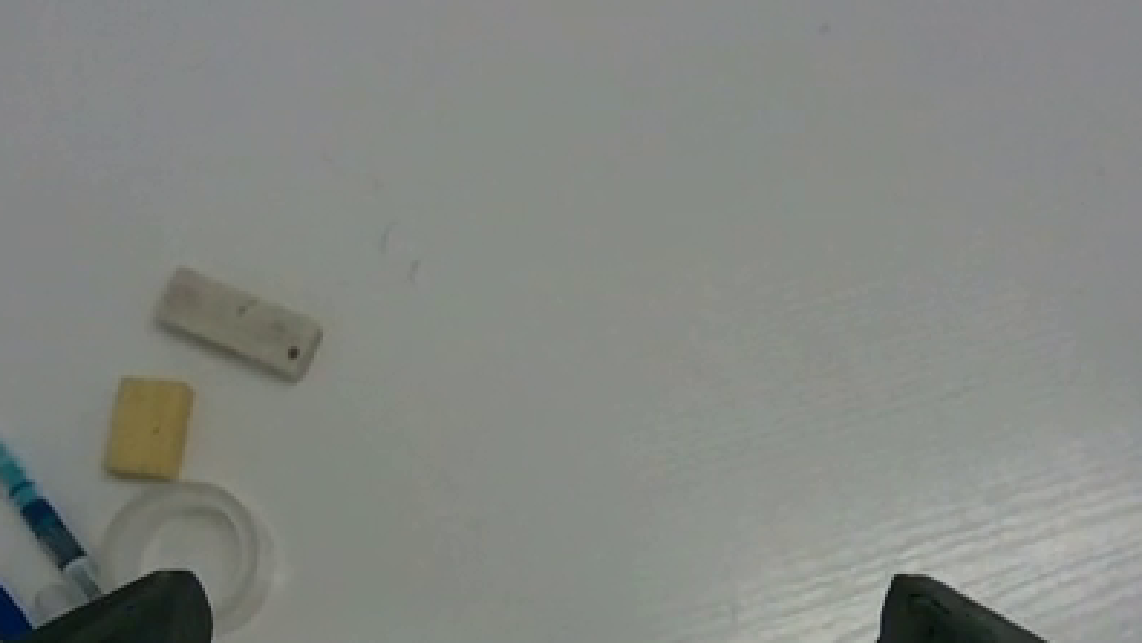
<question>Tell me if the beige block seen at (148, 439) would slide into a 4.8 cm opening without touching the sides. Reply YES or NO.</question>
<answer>YES.</answer>
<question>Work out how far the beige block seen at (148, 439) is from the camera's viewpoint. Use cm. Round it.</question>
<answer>~37 cm.</answer>
